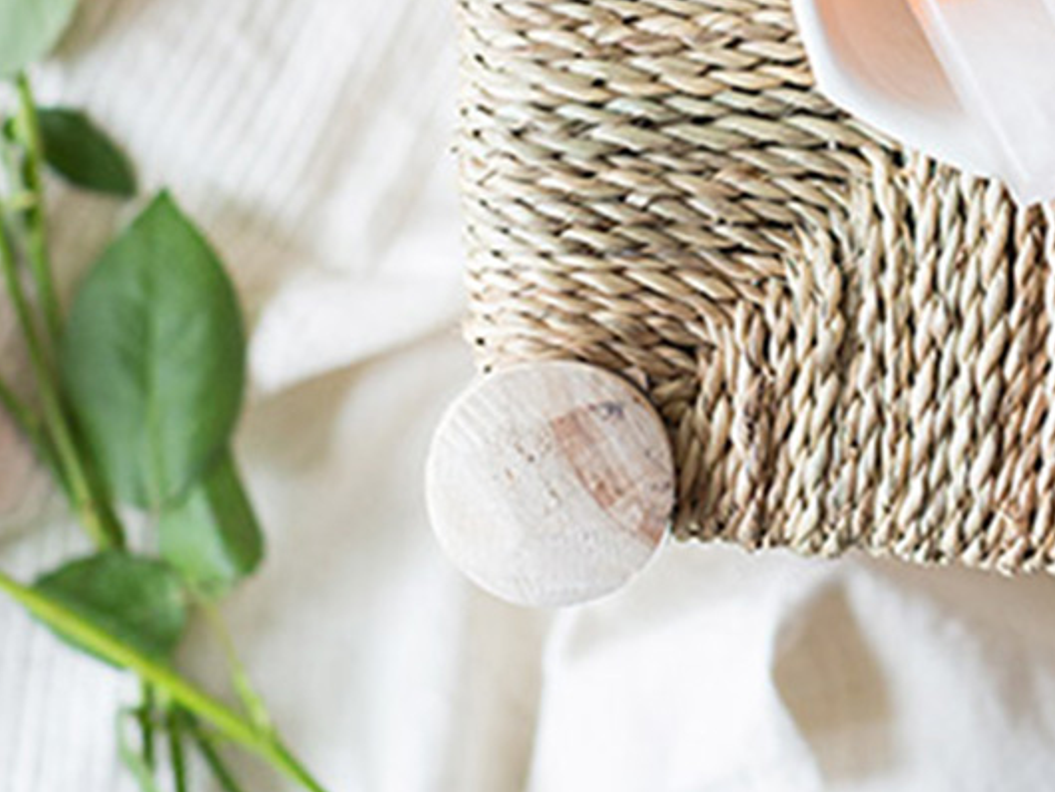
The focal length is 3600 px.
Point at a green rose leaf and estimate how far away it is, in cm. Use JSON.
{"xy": [154, 359], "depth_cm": 73.5}
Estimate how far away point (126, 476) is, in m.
0.738
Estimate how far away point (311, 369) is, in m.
0.756
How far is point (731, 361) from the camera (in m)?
0.579
